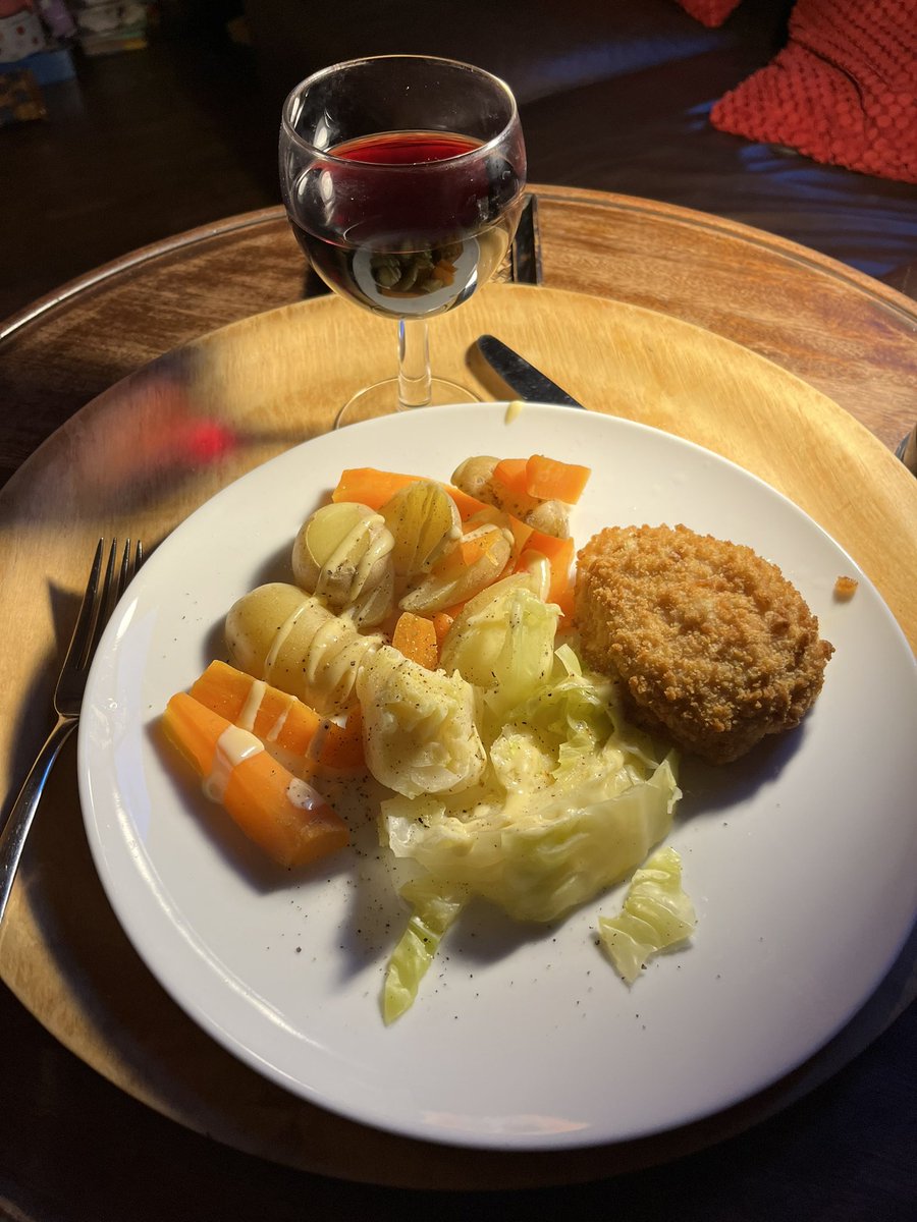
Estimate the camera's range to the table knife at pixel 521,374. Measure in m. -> 0.61 m
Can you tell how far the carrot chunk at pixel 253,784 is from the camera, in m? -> 0.45 m
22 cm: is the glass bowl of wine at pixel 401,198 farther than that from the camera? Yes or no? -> yes
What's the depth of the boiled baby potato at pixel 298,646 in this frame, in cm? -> 48 cm
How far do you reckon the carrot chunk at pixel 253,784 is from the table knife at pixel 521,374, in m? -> 0.24 m
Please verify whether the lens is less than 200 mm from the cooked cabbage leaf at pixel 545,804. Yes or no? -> no
